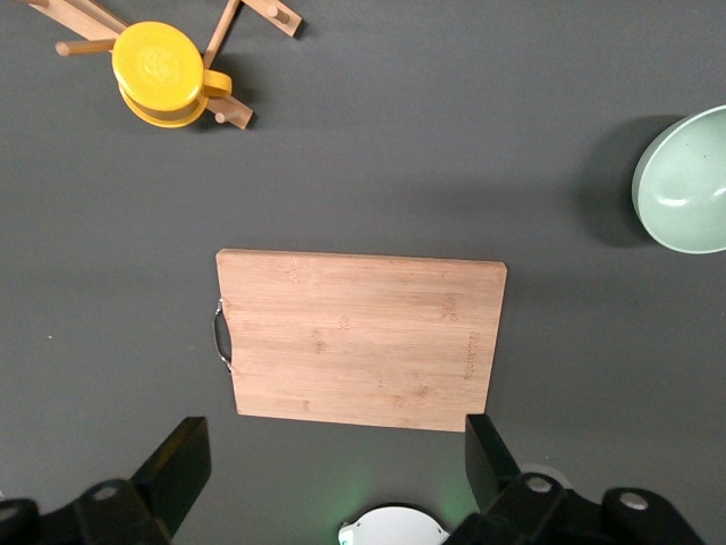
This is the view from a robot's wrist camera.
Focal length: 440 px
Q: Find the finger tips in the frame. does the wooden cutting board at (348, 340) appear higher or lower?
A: higher
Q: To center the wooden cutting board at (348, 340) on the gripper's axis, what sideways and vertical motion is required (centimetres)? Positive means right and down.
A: (-1.2, 4.6)
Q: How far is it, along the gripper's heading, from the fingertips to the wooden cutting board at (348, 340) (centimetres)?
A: 36.8
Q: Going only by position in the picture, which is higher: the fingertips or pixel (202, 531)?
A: the fingertips
